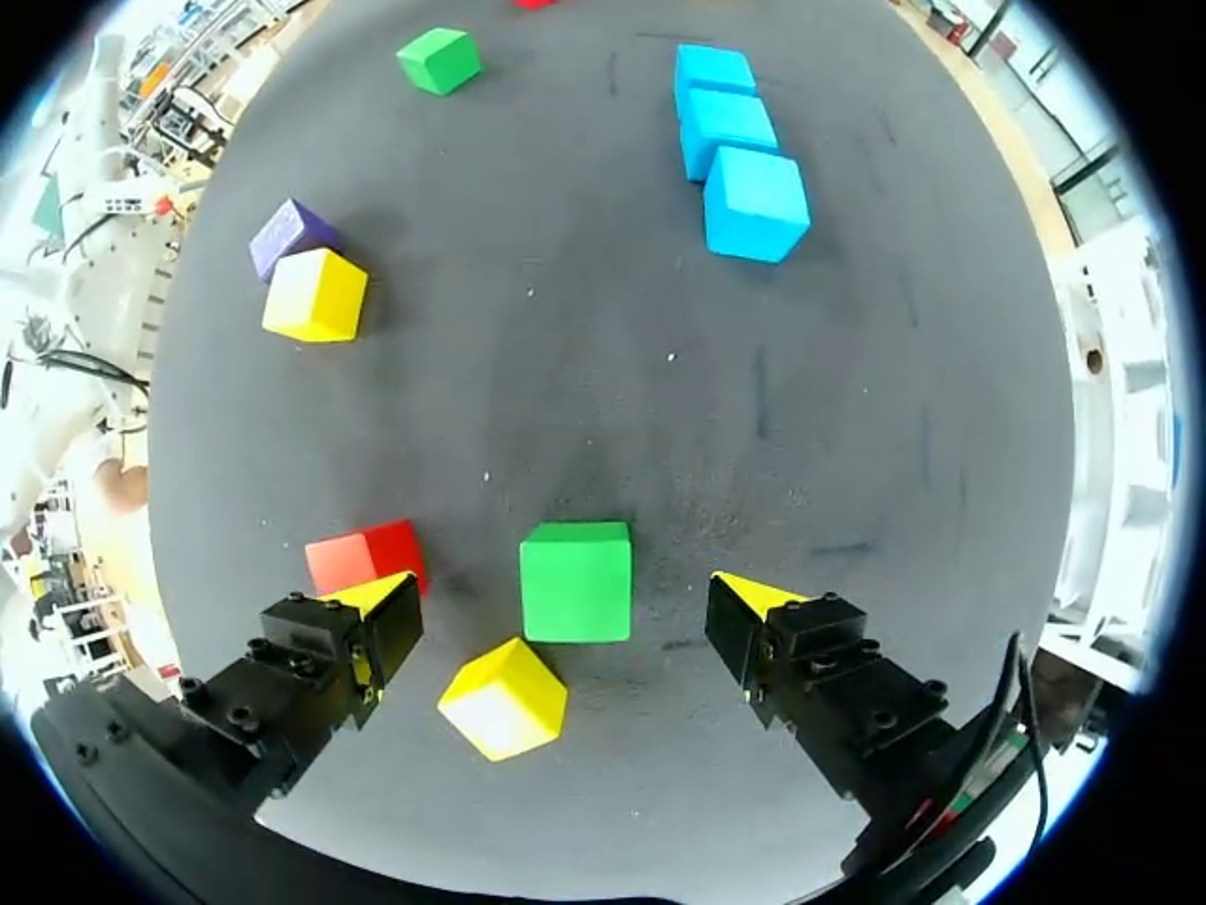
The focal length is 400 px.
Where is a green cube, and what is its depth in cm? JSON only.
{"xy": [577, 579], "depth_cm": 10.1}
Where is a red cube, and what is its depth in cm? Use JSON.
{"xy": [370, 560], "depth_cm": 10.8}
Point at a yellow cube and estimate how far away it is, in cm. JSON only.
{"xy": [502, 698], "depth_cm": 10.2}
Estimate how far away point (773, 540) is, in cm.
12.6
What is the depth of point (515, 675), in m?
0.111
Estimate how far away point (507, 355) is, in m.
0.136
